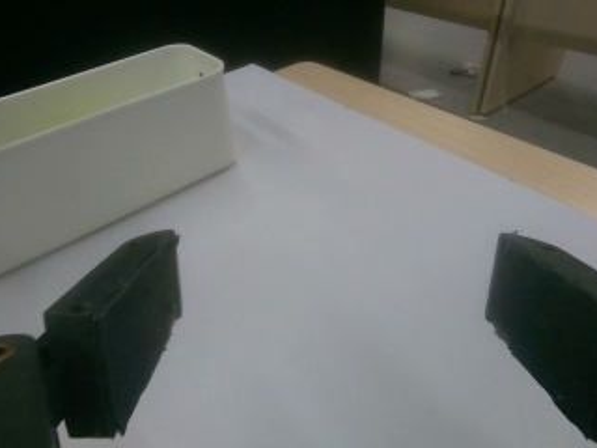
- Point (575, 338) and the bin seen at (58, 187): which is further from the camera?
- the bin seen at (58, 187)
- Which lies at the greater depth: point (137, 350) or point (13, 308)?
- point (13, 308)
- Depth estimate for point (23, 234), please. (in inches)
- 11.7 inches
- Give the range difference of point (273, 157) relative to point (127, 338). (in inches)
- 12.9 inches
